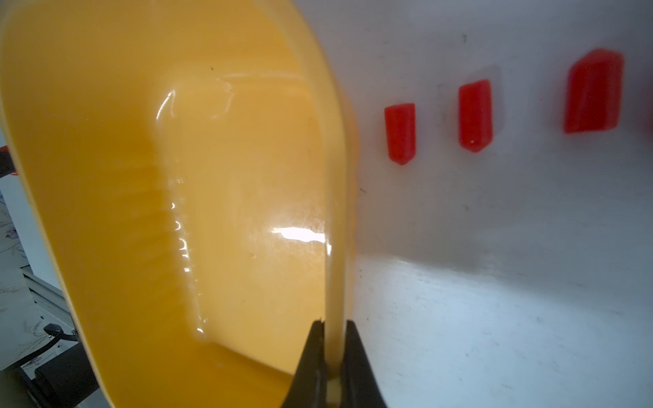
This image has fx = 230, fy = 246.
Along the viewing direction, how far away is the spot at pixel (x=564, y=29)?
7.8 cm, roughly.
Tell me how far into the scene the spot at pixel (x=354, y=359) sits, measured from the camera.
The camera is 7.2 cm from the spot at pixel (x=354, y=359).
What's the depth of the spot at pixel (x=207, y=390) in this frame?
17.7 cm from the camera.
